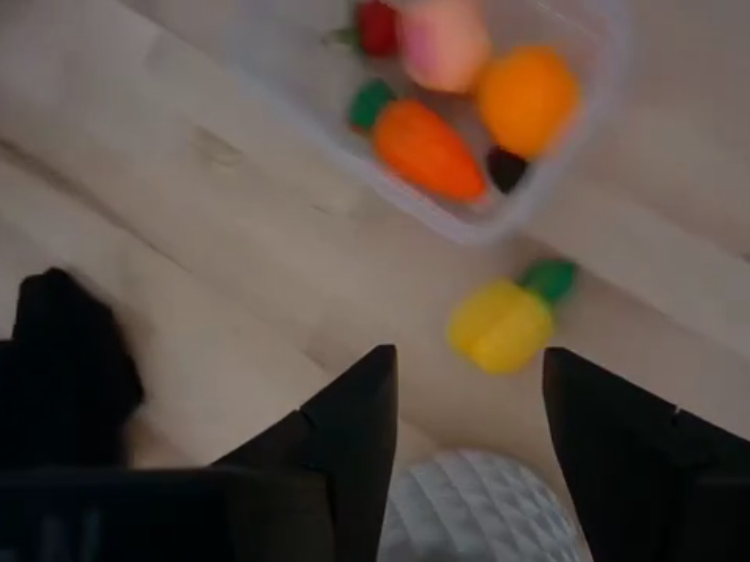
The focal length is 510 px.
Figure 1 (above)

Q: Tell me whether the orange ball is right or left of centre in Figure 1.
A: right
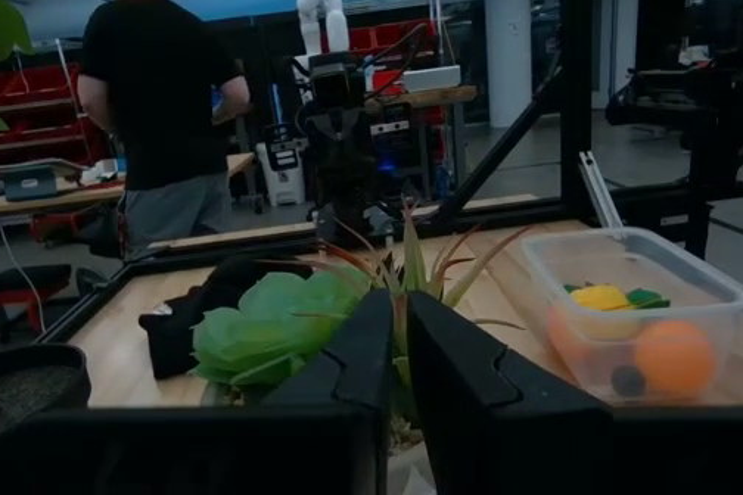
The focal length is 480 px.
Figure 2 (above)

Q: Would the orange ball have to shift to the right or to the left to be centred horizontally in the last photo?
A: left
